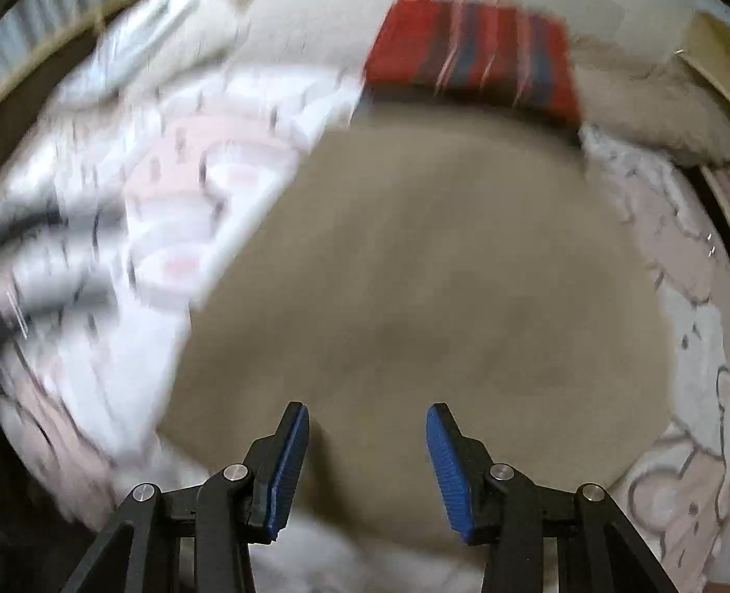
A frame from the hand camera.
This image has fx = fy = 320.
Input: Relative to the camera, is the point at (282, 166) nearer than the point at (299, 572)? Return a boolean.
Output: False
Input: Relative to the camera, is the point at (150, 151) nearer than the point at (387, 225)? Return a boolean.
Output: False
Input: Tell me the distance from the camera to the point at (360, 451). (Unit: centimeters)
Output: 12.0
Input: i need the depth for the point at (420, 571)
(Unit: centimeters)
Output: 12.0
